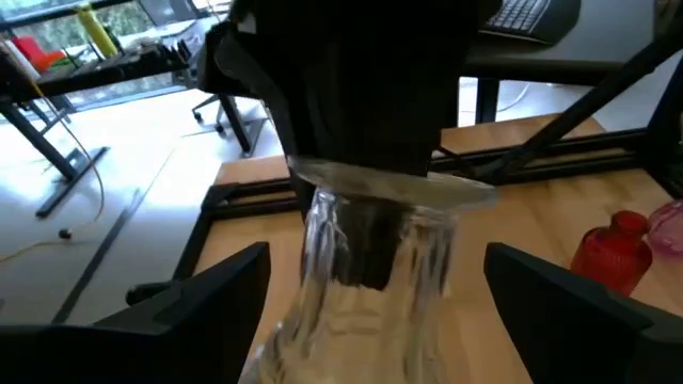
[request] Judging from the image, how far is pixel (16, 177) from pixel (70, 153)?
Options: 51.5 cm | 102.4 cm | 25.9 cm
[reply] 51.5 cm
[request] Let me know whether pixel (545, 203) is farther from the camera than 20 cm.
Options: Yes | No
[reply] Yes
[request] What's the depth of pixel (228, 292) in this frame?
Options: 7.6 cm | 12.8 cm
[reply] 7.6 cm
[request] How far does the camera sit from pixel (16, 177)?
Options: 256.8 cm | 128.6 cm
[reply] 256.8 cm
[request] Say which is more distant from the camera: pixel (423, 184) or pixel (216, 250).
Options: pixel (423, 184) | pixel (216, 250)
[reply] pixel (216, 250)
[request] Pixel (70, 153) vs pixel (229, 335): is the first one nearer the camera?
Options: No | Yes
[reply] No
